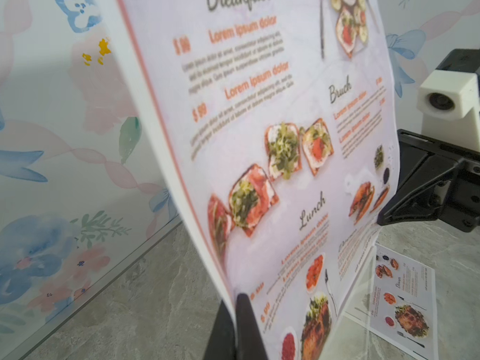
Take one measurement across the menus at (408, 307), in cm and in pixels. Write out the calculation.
Real size ≈ 14.3 cm
Endpoints: (370, 309), (436, 307)
Size in the image = √((436 - 370)² + (309 - 307)²) = 66 px
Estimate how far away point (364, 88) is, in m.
0.17
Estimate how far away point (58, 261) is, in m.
0.44
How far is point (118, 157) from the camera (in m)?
0.46
